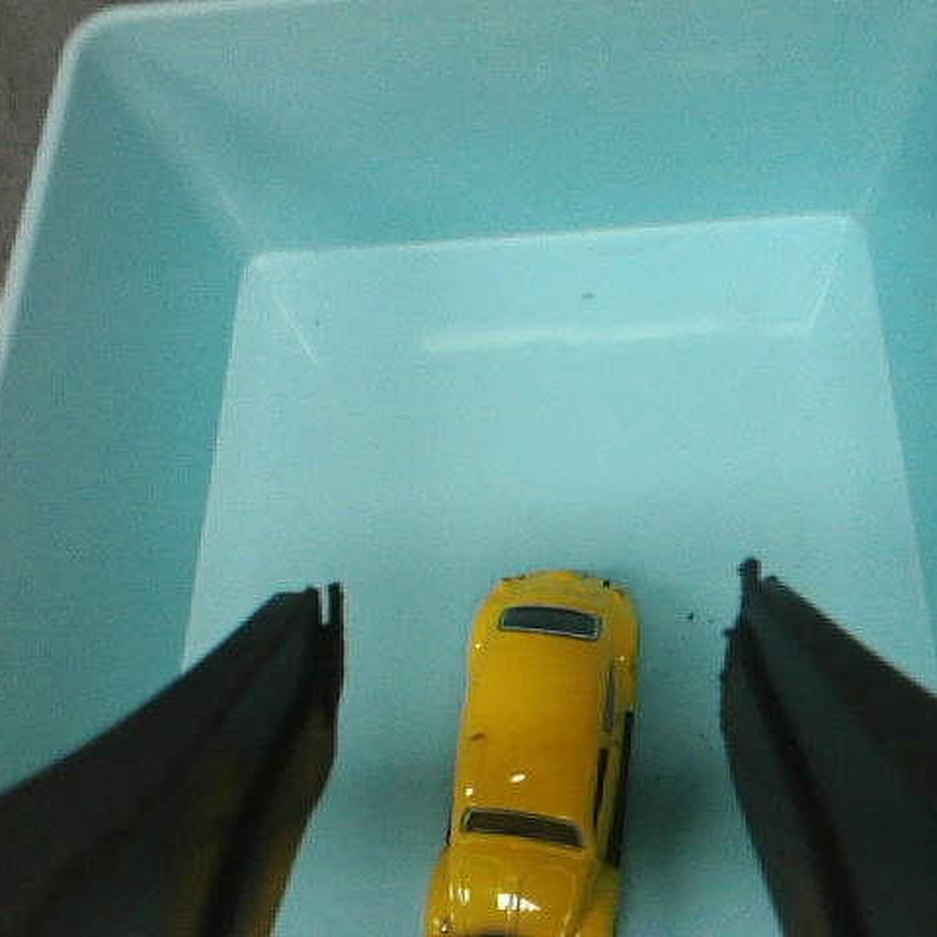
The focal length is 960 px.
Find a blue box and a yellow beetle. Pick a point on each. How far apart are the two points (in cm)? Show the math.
Blue box: pixel (412, 303), depth ≈ 32.7 cm
Yellow beetle: pixel (533, 838), depth ≈ 22.2 cm
Gap across the image ≈ 14.2 cm
Depth gap = 32.7 - 22.2 = 10.5 cm
Straight-line distance = √(gap across the image² + depth gap²) = √(14.2² + 10.5²) = 17.7 cm
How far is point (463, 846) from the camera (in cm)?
22.3
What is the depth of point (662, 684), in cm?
26.8
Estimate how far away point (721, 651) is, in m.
0.270
